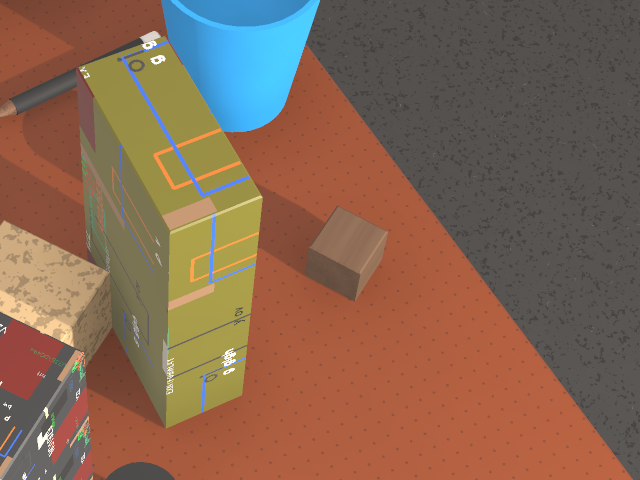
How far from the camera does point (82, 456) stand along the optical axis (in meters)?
0.679

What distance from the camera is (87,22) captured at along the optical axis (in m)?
0.957

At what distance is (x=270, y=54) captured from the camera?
2.811 ft

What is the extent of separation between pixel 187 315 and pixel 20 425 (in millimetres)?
155

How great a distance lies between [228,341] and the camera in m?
0.784

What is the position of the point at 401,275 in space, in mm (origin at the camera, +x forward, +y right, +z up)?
(888, 43, -19)

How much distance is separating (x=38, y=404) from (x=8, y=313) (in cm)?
19.7

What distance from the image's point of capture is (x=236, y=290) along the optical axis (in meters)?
0.745

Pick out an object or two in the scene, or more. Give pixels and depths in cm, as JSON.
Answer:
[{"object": "cube", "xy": [345, 253], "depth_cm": 85.7}]

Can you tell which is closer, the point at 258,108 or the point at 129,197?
the point at 129,197

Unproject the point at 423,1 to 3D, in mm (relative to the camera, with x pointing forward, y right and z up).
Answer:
(1858, 113, 261)

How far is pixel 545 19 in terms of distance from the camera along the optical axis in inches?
73.20

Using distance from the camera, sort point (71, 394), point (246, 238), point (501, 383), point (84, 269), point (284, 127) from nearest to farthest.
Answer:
point (71, 394), point (246, 238), point (84, 269), point (501, 383), point (284, 127)

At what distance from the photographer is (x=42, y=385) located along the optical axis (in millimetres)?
606

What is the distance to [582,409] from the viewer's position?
1.613m

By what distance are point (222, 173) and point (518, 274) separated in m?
1.024

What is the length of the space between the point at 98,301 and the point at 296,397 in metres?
0.111

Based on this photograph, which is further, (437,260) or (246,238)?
(437,260)
